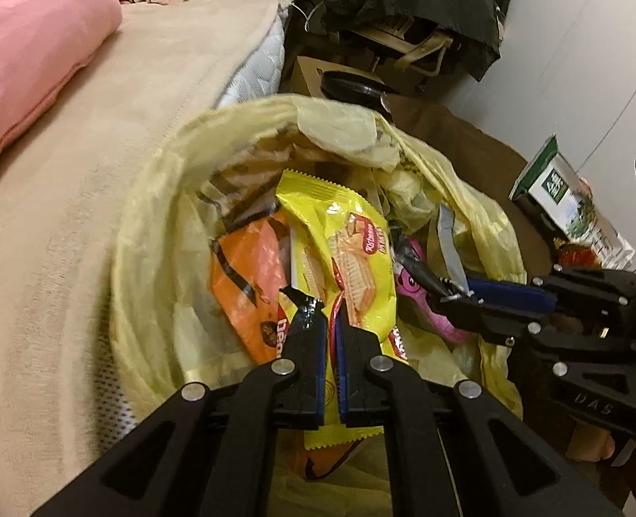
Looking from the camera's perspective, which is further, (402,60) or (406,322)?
(402,60)

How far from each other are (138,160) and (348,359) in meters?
0.14

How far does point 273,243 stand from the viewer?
12.0 centimetres

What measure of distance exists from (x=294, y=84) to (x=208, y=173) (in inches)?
31.21

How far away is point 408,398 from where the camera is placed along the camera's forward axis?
0.06 meters

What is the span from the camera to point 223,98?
193 mm

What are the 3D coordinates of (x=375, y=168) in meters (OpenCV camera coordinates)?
(0.038, -0.060, 0.180)

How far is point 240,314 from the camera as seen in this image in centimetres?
11.0

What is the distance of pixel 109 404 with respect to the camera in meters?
0.07

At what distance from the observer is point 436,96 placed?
1.37 meters

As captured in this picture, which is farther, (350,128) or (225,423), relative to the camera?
(350,128)

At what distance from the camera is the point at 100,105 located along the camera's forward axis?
0.464 feet

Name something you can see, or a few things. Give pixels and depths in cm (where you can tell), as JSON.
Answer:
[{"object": "orange packet", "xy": [245, 280], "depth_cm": 11.5}, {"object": "yellow wafer wrapper", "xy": [348, 242], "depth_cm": 13.5}, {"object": "bed", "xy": [75, 223]}]

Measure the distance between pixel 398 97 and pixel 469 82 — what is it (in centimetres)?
124.9

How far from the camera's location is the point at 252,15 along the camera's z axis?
35.1 centimetres

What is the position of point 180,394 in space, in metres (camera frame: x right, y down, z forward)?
(-0.038, 0.038, 0.065)

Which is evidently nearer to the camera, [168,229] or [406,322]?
[168,229]

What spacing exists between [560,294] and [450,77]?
163.3 cm
